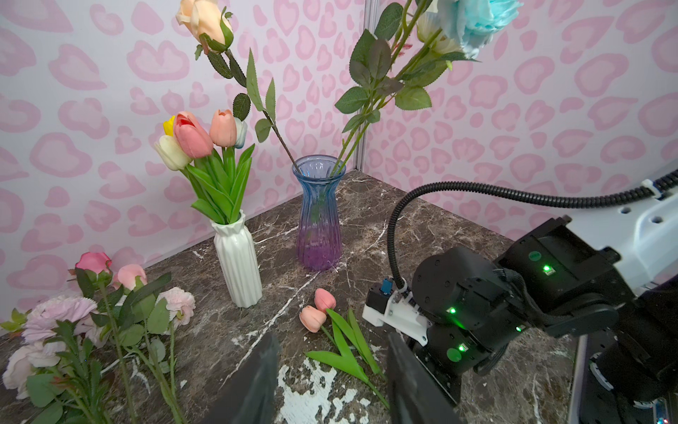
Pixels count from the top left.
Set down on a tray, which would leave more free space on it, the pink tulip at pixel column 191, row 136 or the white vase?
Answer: the pink tulip
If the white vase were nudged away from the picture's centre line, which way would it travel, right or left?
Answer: left
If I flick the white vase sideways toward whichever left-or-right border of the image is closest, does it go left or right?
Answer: left
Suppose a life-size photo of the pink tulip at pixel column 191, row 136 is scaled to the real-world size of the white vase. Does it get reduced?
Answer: no
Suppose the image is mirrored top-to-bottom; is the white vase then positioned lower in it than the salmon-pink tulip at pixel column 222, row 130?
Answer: no
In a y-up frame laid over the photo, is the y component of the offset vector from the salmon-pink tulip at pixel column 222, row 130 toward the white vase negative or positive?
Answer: negative
